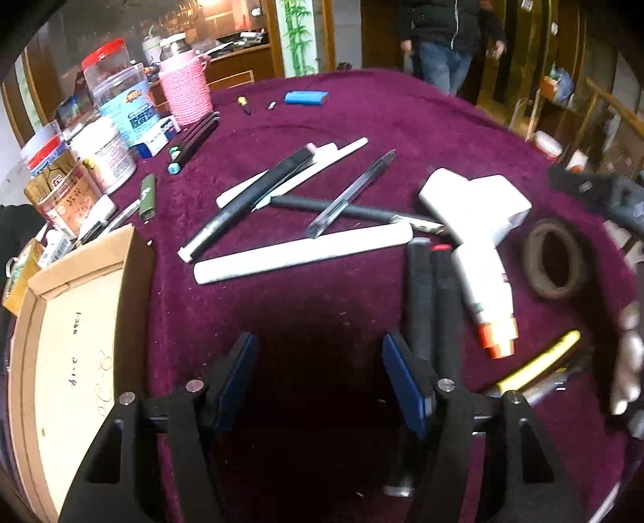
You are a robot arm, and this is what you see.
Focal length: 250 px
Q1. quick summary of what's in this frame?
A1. A gripper's black and blue jaws face a table with a dark purple cloth, scattered with pens, white sticks, a roll of tape, plastic tubs and a cardboard box.

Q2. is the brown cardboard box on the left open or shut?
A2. Open

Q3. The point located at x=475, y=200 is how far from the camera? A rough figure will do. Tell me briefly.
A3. Somewhere near 14 cm.

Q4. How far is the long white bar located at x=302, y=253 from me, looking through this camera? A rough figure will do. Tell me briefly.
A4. Its depth is about 15 cm.

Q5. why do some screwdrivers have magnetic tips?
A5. So steel screws stay on the tip while you line them up and drive them.

